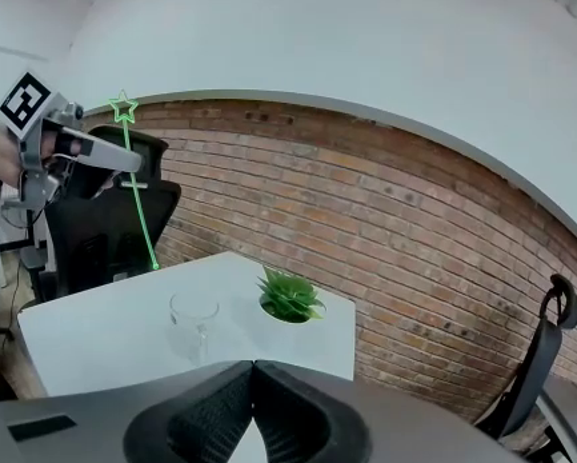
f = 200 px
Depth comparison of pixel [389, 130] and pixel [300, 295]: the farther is pixel [389, 130].
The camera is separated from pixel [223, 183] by 0.920 m.
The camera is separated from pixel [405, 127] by 0.682 m.
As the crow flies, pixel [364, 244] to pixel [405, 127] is 0.466 m.
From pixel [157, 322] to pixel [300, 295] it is 0.298 m.
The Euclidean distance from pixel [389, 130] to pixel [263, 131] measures 0.517 m.
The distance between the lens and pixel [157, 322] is 0.327 m.
